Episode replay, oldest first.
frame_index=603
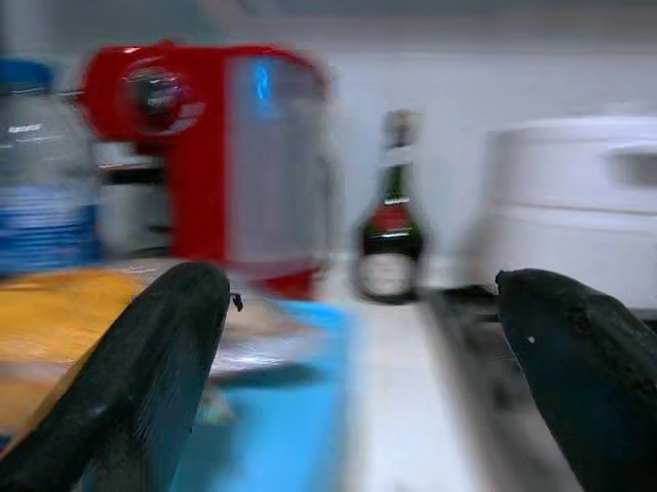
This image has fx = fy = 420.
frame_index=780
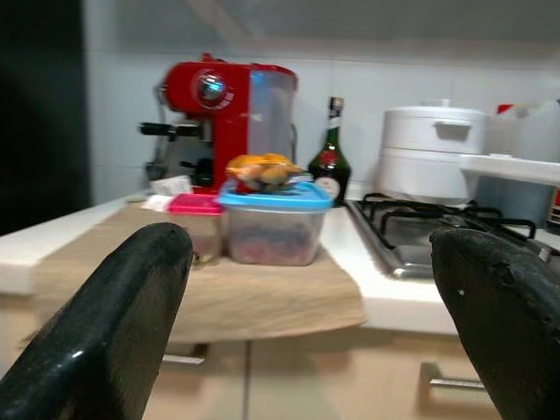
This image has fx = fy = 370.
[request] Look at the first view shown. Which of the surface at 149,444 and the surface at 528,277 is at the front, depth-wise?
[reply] surface at 149,444
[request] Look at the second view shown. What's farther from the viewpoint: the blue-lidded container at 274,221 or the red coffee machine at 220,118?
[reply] red coffee machine
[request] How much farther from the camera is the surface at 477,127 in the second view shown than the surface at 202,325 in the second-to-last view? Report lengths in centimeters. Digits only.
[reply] 54.7
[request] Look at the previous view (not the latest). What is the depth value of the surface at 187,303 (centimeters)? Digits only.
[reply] 7.7
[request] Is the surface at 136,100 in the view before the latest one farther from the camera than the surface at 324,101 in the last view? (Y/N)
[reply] N.
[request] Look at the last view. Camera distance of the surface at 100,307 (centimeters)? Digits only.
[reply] 6.1
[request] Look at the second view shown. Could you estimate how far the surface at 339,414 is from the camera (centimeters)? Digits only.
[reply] 40.3
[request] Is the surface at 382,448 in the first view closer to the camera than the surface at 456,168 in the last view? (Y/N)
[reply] Y.
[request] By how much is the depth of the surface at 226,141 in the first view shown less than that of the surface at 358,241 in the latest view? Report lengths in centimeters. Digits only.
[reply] 15.9
